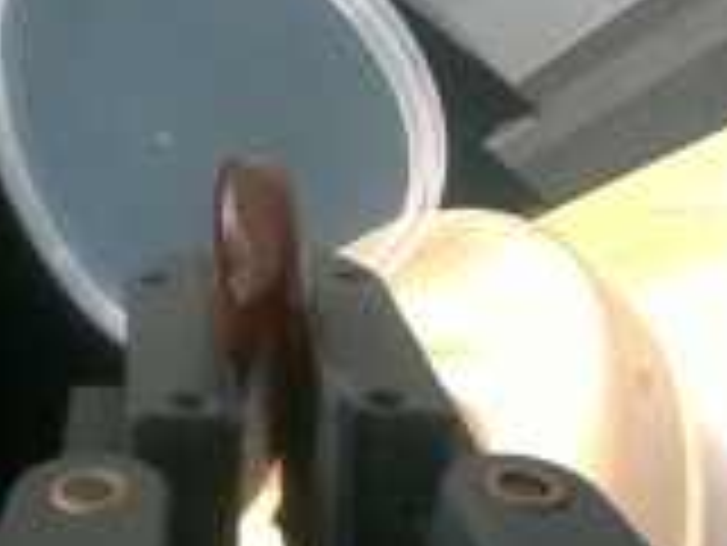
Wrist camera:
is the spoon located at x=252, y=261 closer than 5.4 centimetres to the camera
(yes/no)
no
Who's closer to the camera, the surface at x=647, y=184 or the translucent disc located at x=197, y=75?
the translucent disc located at x=197, y=75
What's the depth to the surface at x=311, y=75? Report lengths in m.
0.216 metres
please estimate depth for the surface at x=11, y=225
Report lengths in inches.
52.8 inches
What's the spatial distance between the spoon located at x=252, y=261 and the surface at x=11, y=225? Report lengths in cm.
134.2 centimetres
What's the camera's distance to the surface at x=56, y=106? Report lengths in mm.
280 millimetres
